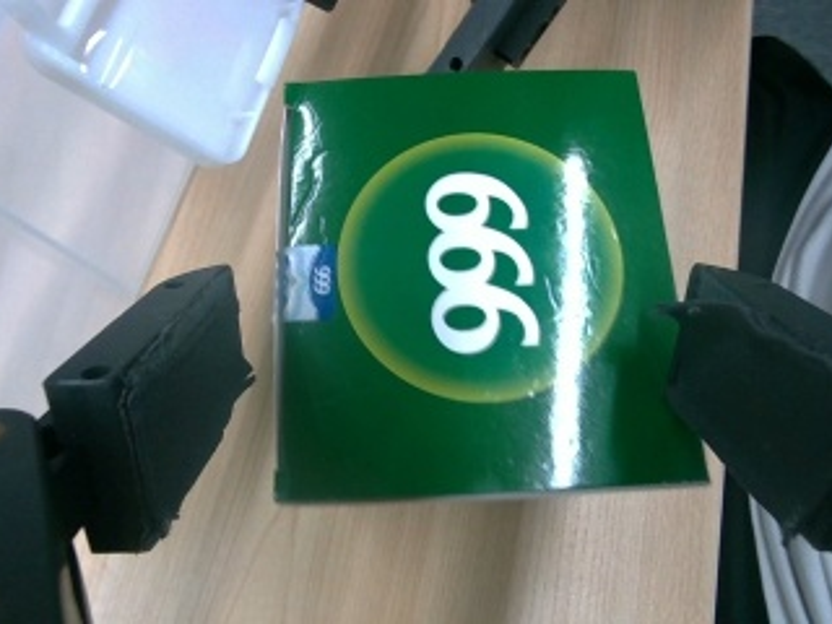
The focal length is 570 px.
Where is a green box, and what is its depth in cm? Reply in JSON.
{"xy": [477, 336], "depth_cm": 10.3}
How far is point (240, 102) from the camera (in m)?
0.143
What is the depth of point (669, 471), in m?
0.095
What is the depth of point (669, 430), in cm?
9.4
